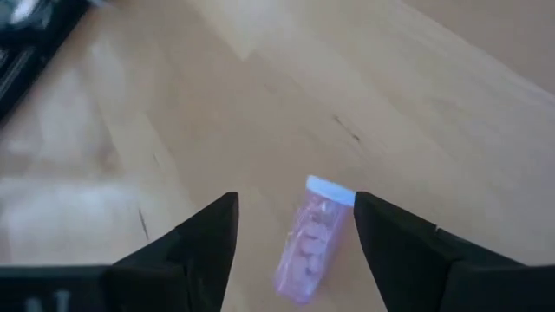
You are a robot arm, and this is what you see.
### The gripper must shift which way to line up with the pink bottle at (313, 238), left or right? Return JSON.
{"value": "right"}

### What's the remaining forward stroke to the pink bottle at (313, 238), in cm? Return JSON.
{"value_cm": 3.6}

